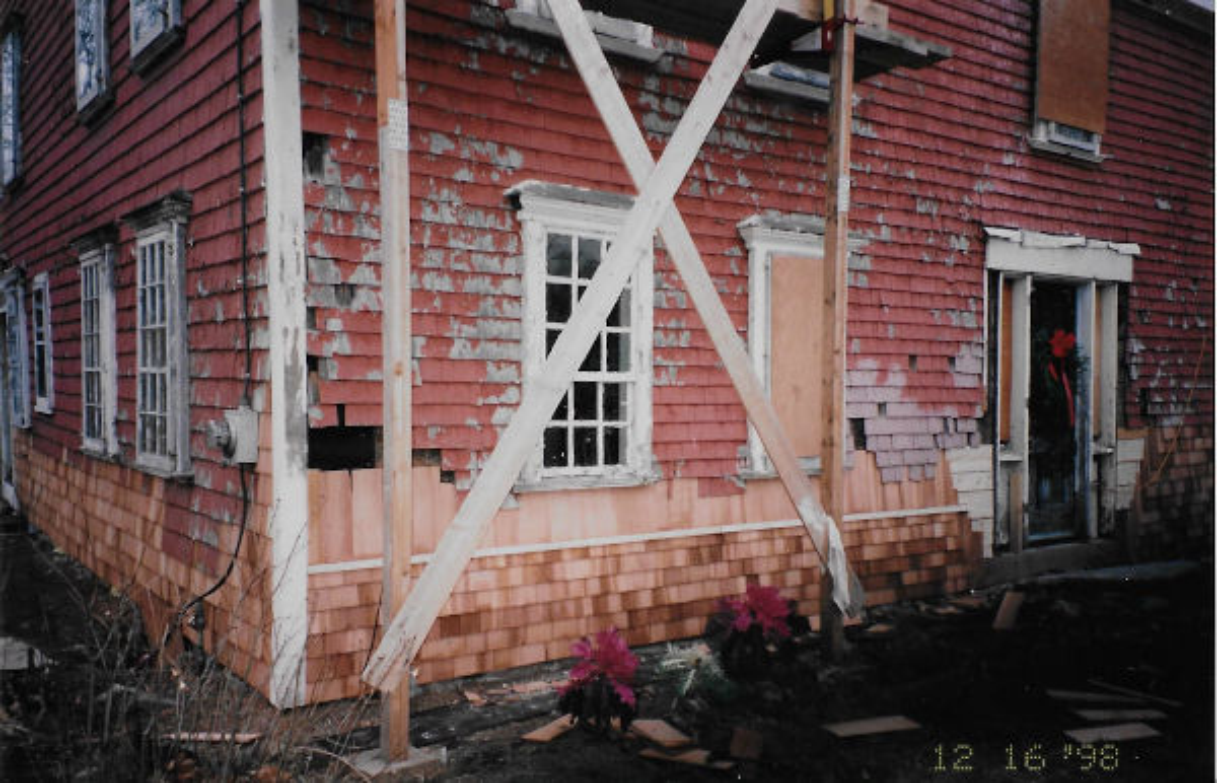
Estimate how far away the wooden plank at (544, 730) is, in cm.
431.8
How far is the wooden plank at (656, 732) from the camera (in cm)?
426.2
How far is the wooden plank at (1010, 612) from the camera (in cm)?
629.7
